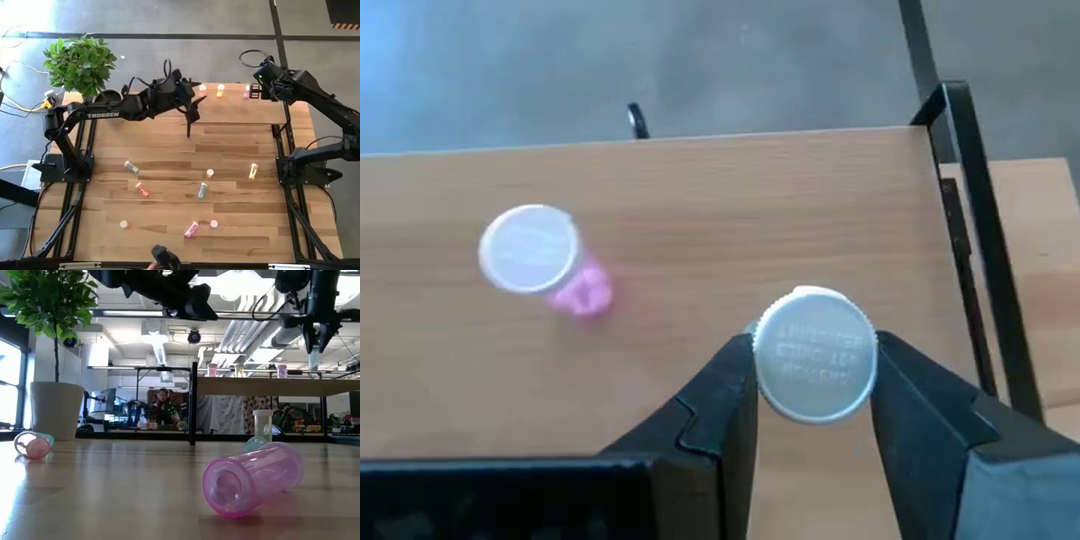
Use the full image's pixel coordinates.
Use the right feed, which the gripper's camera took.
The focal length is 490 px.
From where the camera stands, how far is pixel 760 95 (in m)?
1.357

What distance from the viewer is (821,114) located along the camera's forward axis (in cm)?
134.0

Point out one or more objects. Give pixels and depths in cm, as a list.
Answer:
- white-capped bottle (814, 355): 9.7 cm
- pink bottle (547, 263): 14.3 cm

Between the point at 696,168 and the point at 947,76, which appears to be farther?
the point at 947,76

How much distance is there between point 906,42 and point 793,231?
57.82 inches

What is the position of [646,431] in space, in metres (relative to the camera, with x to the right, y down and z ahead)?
(-0.010, 0.021, 0.065)

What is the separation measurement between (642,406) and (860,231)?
4.61 inches

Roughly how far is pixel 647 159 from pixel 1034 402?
7.25 inches

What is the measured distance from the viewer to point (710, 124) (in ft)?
4.386

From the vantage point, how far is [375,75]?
1403 millimetres

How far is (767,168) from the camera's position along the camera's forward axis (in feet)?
0.725

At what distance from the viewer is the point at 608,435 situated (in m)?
0.190

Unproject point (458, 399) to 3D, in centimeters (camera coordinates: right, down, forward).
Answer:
(-10.1, 5.0, 19.8)

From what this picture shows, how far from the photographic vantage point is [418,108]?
1370 mm

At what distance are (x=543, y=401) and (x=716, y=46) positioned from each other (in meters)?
1.392

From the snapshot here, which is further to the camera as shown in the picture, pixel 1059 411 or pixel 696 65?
pixel 696 65

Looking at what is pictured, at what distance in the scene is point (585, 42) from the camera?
1.412 metres

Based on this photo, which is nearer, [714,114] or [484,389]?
[484,389]
